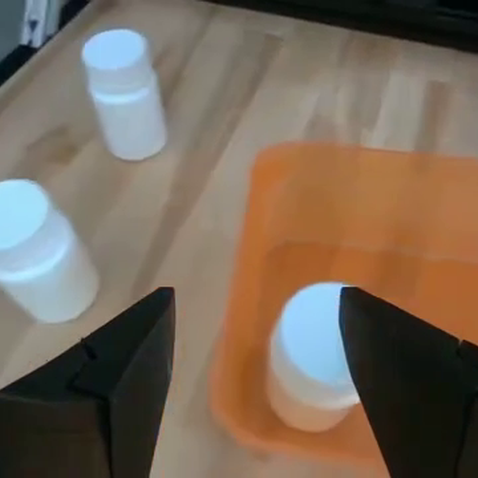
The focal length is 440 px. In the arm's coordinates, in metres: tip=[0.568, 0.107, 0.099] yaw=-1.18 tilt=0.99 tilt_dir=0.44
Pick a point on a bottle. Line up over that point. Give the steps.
Bottle: pixel (315, 352)
Where the gripper would land: (265, 384)
Error right in the picture ≈ 0.016 m
Error up in the picture ≈ 0.002 m
Picture right, in the arm's axes = (cos(yaw), sin(yaw)) = (cos(-1.18), sin(-1.18)) = (0.381, -0.925)
Picture up, in the arm's axes = (-sin(yaw), cos(yaw)) = (0.925, 0.381)
Move = error right · picture right + error up · picture up = 0.016 · (0.381, -0.925) + 0.002 · (0.925, 0.381) = (0.008, -0.014) m
Goal = tip + move = (0.568, 0.107) + (0.008, -0.014) = (0.576, 0.093) m
Length of the move = √(0.008² + (-0.014)²) = 0.016 m
Already lined up (within 0.02 m)? 0.016 < 0.02, so yes
